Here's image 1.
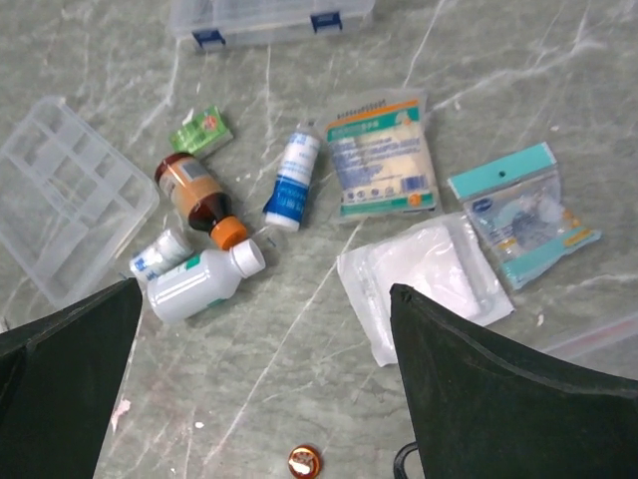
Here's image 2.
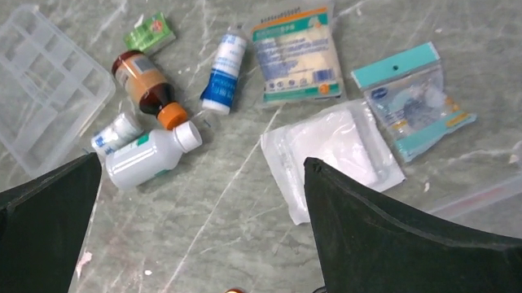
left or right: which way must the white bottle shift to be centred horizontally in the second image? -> Right.
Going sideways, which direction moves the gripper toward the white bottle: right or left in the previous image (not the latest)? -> Left.
